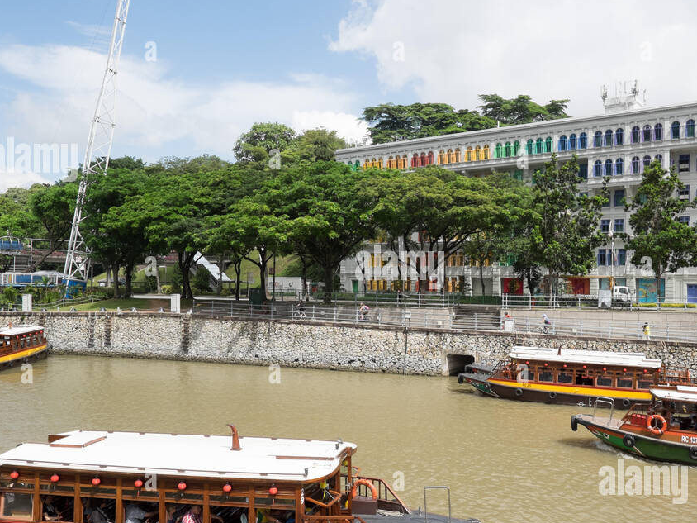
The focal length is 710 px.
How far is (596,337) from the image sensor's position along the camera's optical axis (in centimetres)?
3402

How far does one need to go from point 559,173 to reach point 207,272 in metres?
45.3

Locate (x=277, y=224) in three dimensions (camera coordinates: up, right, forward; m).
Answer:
(2.23, -4.29, 43.59)

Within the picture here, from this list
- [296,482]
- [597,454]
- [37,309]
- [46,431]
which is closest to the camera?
[296,482]

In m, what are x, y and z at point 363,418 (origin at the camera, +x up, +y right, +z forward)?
(-5.90, 0.58, 26.24)

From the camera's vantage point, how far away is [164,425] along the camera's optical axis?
82.7 feet

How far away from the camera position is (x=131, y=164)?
70820 mm

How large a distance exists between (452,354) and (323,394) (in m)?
8.64

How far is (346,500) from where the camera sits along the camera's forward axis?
43.9 feet

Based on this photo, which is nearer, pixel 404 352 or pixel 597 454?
pixel 597 454

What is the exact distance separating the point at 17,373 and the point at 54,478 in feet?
95.1

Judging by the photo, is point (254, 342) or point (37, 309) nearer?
point (254, 342)

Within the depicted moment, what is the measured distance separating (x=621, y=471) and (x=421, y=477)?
5839mm

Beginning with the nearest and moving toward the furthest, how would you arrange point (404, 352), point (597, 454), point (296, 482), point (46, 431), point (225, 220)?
point (296, 482)
point (597, 454)
point (46, 431)
point (404, 352)
point (225, 220)

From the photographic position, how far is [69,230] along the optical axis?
75.1 metres

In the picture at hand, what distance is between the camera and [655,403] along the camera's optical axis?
820 inches

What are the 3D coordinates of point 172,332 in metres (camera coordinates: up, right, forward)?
(-4.49, -10.99, 44.92)

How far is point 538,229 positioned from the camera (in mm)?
42317

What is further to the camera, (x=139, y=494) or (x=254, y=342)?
(x=254, y=342)

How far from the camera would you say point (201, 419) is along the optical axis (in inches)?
1038

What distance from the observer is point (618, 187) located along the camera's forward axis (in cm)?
5294

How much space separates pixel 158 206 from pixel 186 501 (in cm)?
4106

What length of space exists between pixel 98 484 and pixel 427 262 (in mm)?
40278
